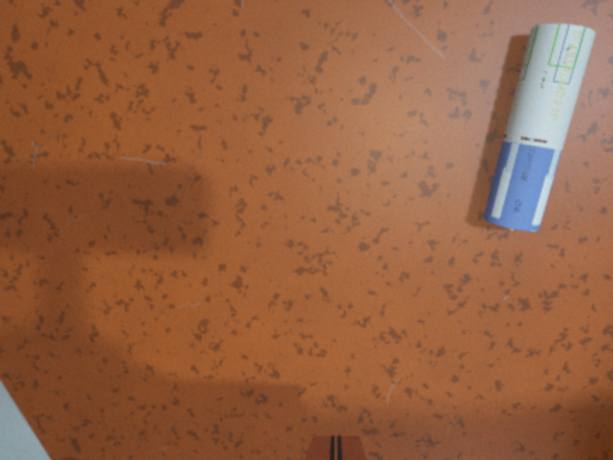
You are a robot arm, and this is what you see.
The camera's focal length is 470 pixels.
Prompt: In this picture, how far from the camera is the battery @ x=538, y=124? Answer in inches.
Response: 6.5 inches

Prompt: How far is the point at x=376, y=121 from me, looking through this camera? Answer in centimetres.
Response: 19.3 centimetres

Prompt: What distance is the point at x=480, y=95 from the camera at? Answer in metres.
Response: 0.184 metres

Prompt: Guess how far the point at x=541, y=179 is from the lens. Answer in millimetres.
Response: 167 millimetres

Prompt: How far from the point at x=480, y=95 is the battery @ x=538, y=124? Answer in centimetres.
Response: 2.9 centimetres

